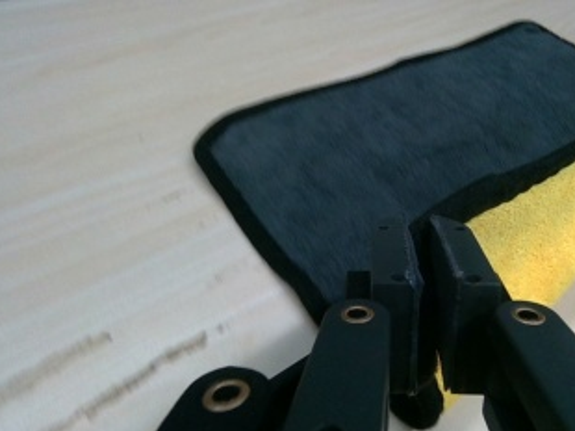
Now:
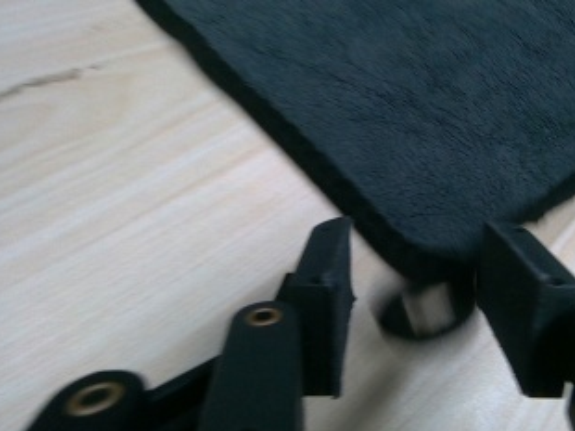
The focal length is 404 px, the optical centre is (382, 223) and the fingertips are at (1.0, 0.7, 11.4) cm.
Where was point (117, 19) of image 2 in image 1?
[234, 265]
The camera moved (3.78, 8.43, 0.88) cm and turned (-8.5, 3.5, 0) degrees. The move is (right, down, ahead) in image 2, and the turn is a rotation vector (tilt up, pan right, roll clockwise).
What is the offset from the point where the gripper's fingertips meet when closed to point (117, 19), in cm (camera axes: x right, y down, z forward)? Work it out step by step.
Same point in image 1: (234, 265)
Lens distortion: small
Without the rotation = (234, 265) rotated by (8.5, -3.5, 0) degrees = (206, 205)
Disparity in y = 205 - 19 = 186 px
Pixels from centre = 205 - 223 = -18 px
Depth = (focal length * move down - pixels from centre * move ahead) / disparity = (404 * 8.43 - (-18) * 0.88) / 186 = (3405.72 - (-15.84)) / 186 = 3421.56 / 186 = 18.4 cm
Right of the camera ~ -12.2 cm
Down from the camera ~ -9.4 cm
Offset = (right, down, depth) - fingertips = (-12.2, -9.4, 18.4) - (1.0, 0.7, 11.4) = (-13.2, -10.1, 7.0) cm
Between the fingers? no
